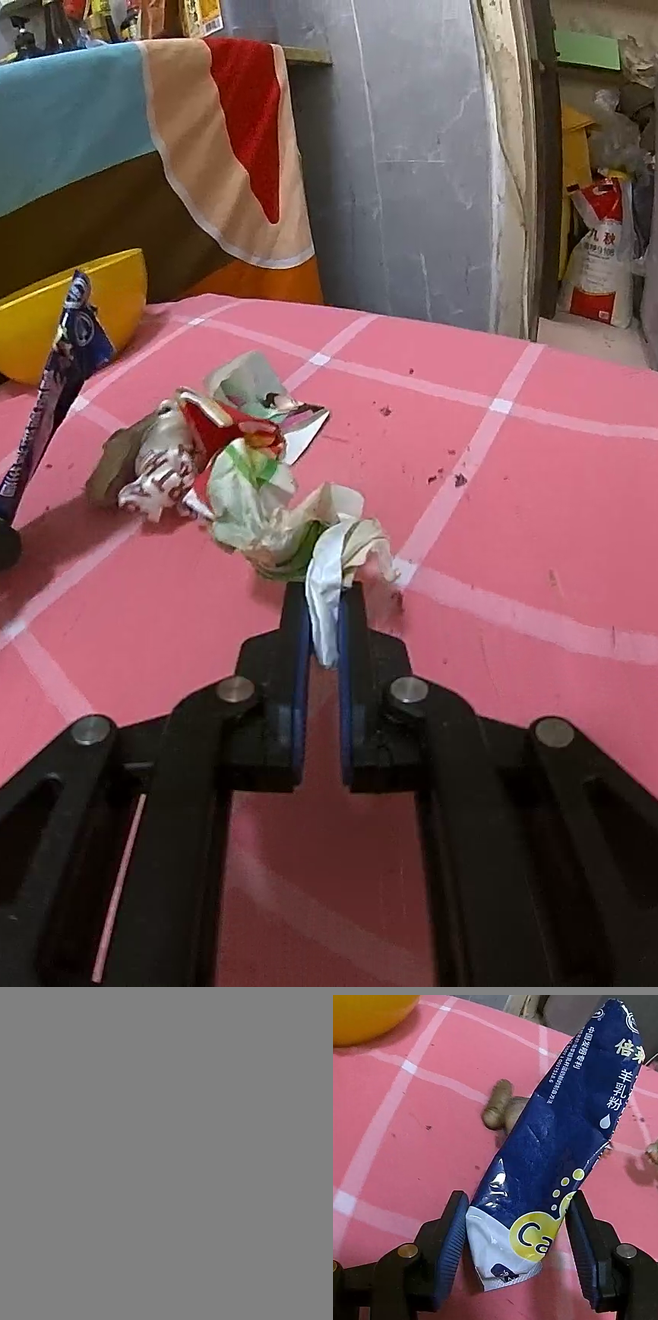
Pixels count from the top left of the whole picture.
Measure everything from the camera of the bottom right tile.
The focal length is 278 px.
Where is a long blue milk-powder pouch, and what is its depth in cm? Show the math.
Position in the image: (567, 1122)
Edge pixels: (513, 1124), (592, 1168)
Apparent size = sqrt((592 - 513)^2 + (1168 - 1124)^2) = 90 px
True size: about 4.1 cm
Depth = focal length * true size / apparent size = 278 * 4.1 / 90 = 12.7 cm
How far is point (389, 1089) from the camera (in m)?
0.153
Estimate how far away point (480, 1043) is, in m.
0.227
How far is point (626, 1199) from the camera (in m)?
0.171
